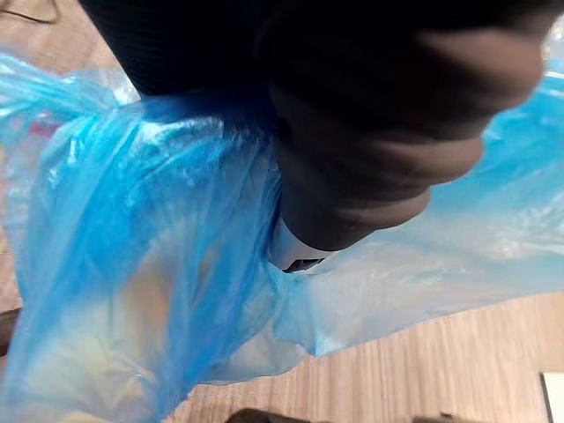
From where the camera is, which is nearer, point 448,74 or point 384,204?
point 448,74

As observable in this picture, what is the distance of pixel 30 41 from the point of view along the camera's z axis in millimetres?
583

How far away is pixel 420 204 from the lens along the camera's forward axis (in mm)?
80

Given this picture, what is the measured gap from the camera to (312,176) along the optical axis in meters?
0.07

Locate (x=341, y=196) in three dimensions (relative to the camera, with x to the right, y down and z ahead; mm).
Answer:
(15, -7, 76)

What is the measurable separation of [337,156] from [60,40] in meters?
0.89

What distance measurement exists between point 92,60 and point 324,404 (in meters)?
1.12

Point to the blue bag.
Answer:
(132, 264)

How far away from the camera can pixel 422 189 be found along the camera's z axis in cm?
7.2

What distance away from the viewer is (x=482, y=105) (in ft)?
0.16

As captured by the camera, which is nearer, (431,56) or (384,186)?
(431,56)

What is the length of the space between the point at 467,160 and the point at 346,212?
0.03 metres

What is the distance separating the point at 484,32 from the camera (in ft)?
0.13

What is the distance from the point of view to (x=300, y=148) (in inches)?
2.75

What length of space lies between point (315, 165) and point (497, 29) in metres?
0.04

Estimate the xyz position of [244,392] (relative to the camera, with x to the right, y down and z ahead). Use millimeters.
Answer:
(-108, 422, 653)

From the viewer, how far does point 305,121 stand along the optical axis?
0.205ft
